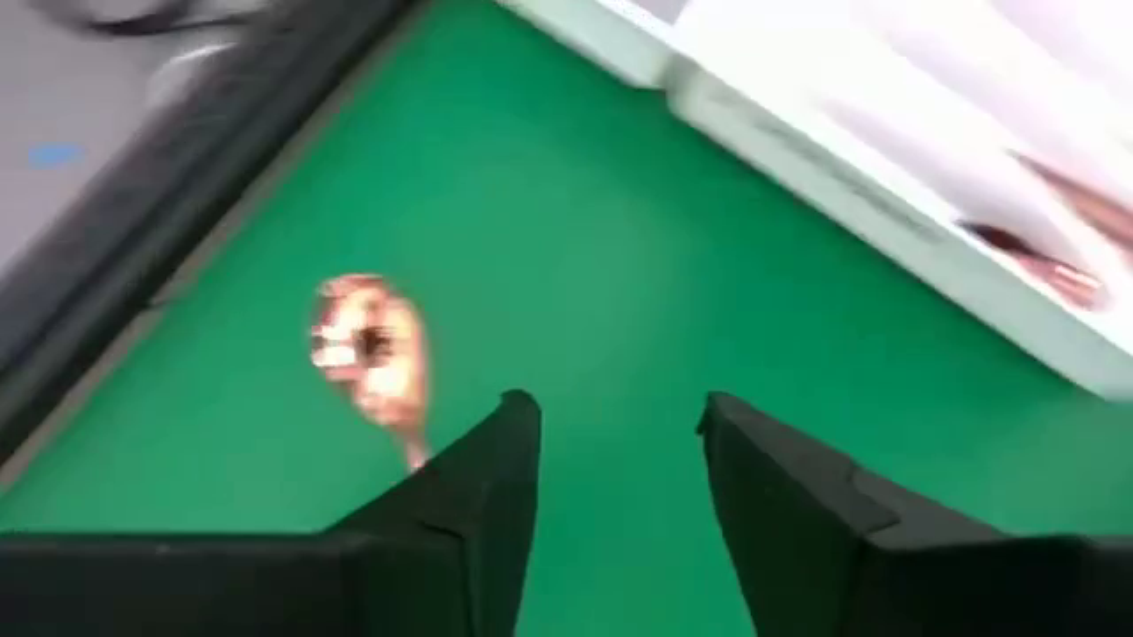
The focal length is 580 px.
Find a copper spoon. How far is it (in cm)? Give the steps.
Pixel: (367, 330)
Endpoints: (349, 396), (421, 328)
Size in the image = sqrt((421 - 349)^2 + (396 - 328)^2) = 99 px
True size ≈ 3.6 cm
Depth = focal length * true size / size in the image = 580 * 3.6 / 99 = 21.1 cm
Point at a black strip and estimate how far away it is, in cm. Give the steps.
Pixel: (80, 285)
Endpoints: (125, 156), (208, 230)
Size in the image = sqrt((208 - 125)^2 + (230 - 156)^2) = 111 px
True size ≈ 3.8 cm
Depth = focal length * true size / size in the image = 580 * 3.8 / 111 = 19.9 cm
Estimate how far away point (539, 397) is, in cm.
22.2
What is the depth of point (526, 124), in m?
0.251
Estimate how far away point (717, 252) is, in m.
0.254
